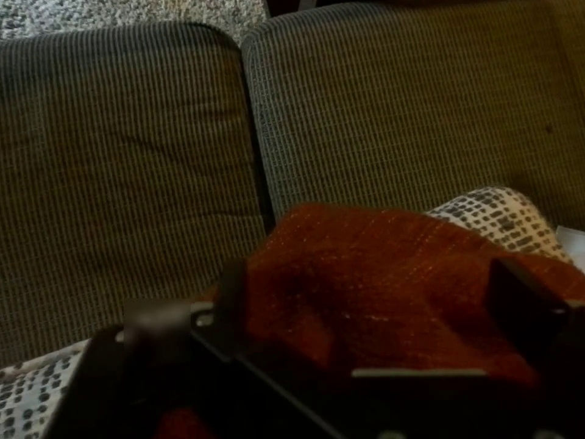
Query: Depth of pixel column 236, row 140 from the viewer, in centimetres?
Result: 45.6
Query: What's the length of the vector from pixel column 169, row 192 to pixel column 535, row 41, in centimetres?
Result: 42.3
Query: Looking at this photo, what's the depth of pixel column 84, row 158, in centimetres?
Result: 42.9
